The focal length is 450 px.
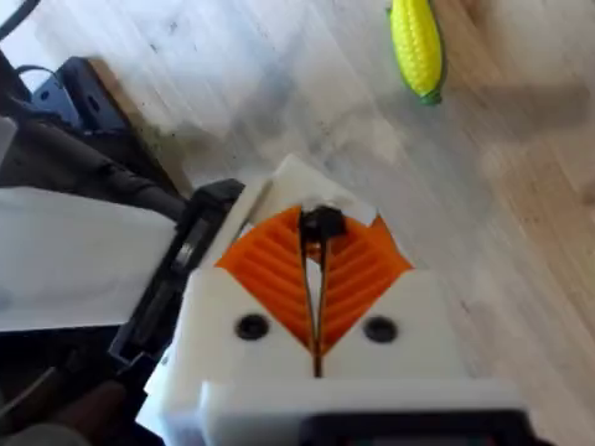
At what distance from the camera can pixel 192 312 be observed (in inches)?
5.26

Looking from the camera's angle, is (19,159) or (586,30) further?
(586,30)

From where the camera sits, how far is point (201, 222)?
0.738 feet

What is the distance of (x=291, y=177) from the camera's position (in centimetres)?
22.8

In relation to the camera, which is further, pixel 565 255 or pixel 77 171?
pixel 565 255

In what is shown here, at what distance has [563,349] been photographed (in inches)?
15.12

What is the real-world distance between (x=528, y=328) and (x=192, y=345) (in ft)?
1.16

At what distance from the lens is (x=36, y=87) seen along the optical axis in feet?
1.48

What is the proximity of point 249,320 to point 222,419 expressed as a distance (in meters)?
0.04

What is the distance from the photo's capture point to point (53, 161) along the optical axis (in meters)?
0.24

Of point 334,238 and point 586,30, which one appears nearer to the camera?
point 334,238

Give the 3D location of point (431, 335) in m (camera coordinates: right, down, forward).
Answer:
(0.037, 0.031, 0.123)

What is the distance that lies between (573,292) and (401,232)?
0.15m

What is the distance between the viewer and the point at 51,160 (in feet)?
0.80

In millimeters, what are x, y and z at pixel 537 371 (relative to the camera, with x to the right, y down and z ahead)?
(208, 129, 392)

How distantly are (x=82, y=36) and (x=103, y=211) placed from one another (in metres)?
0.30

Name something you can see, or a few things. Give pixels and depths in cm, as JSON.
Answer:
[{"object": "small dark screw", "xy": [321, 223], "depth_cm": 17.7}]

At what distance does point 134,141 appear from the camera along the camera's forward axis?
0.43 metres
